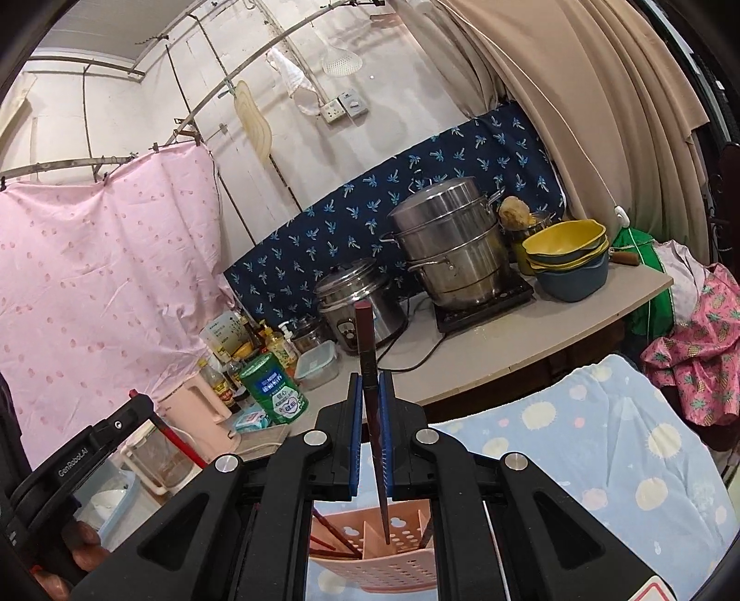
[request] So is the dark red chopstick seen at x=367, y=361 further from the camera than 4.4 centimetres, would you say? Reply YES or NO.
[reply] YES
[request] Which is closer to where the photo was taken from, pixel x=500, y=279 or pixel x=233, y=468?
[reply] It looks like pixel x=233, y=468 is nearer.
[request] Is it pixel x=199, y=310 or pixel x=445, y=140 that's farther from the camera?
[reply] Pixel x=199, y=310 is deeper.
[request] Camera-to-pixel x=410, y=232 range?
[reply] Roughly 70.3 centimetres.
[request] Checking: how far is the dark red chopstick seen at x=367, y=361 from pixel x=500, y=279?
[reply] Around 70.4 centimetres, point to point.
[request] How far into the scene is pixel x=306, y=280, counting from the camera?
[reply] 117.5 centimetres, roughly.
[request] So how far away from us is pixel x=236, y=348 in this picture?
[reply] Roughly 112.5 centimetres.
